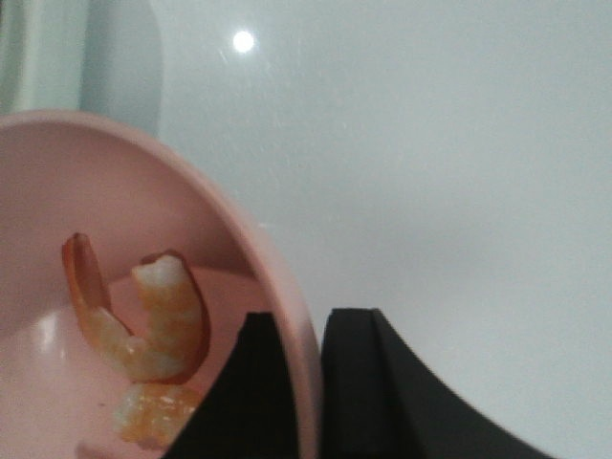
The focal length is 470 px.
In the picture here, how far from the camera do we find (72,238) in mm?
140

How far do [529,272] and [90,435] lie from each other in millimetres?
174

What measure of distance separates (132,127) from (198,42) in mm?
52

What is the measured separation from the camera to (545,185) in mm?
202

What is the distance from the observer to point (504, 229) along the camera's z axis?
7.98 inches

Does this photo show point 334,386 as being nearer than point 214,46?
Yes

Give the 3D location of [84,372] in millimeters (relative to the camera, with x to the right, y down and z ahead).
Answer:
(-69, 48, 149)

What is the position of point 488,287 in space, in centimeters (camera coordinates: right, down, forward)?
(7.8, 2.9, 20.1)

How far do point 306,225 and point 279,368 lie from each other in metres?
0.13

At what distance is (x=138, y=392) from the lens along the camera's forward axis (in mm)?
146

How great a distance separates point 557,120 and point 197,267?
0.17 m

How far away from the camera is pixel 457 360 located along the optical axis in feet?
0.65

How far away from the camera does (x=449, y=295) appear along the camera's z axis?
20.3 centimetres

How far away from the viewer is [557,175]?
0.20 m

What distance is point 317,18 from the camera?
0.22 meters

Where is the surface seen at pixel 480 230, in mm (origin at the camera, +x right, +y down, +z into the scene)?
(76, 5, 204)

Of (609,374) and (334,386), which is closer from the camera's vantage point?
(334,386)

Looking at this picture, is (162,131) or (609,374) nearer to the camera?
(609,374)

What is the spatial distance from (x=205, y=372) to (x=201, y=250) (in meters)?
0.04

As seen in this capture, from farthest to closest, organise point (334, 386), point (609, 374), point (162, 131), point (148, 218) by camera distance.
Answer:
point (162, 131)
point (609, 374)
point (148, 218)
point (334, 386)

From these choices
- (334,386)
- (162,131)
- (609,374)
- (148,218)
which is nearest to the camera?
(334,386)

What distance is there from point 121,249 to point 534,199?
165 millimetres

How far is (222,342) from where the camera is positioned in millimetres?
142
